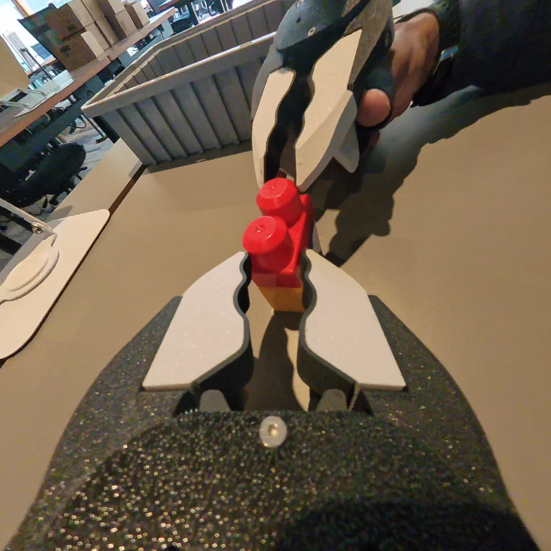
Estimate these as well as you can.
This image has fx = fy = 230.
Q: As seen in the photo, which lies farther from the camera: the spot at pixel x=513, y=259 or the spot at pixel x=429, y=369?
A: It would be the spot at pixel x=513, y=259.
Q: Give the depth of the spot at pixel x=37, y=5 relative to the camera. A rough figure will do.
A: 476 centimeters, roughly.
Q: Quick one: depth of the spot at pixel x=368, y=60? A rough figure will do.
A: Its depth is about 12 centimeters.
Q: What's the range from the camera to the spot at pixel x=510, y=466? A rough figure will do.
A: I'd say 11 centimeters.
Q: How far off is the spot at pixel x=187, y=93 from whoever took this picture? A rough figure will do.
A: Approximately 30 centimeters.
